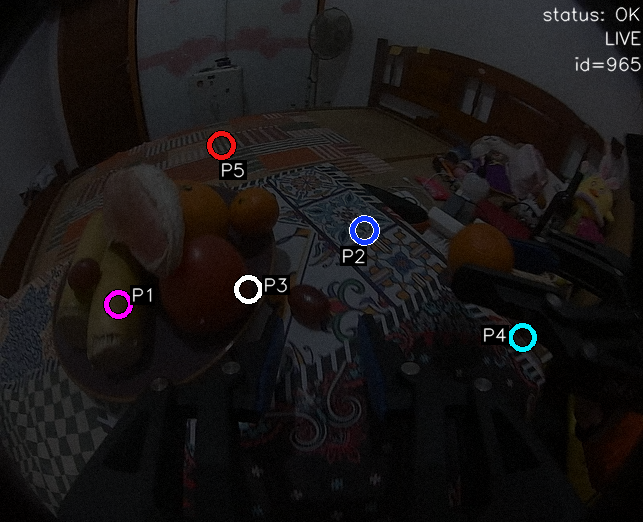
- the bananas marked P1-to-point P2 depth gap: 4.6 in
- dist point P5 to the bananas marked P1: 34.0 in
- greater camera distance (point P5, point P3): Point P5
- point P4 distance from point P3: 8.0 in
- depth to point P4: 5.6 in
